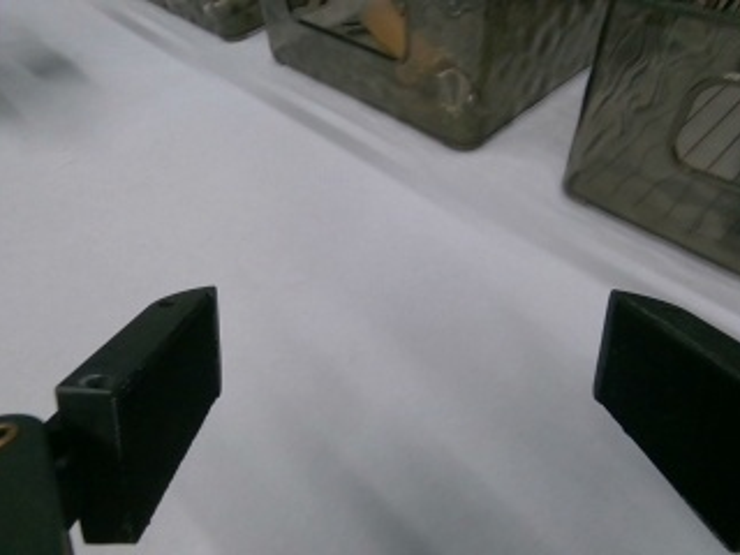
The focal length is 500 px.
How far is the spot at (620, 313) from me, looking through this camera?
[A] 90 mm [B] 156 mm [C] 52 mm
[A]
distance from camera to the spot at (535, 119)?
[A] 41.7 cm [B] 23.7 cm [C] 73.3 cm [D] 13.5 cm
[B]
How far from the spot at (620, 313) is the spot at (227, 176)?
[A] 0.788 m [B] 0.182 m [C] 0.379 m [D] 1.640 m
[B]
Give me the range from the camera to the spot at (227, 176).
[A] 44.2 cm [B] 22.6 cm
[B]
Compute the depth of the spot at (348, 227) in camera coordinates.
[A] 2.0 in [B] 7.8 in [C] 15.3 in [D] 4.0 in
[B]
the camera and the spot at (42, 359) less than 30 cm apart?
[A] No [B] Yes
[B]
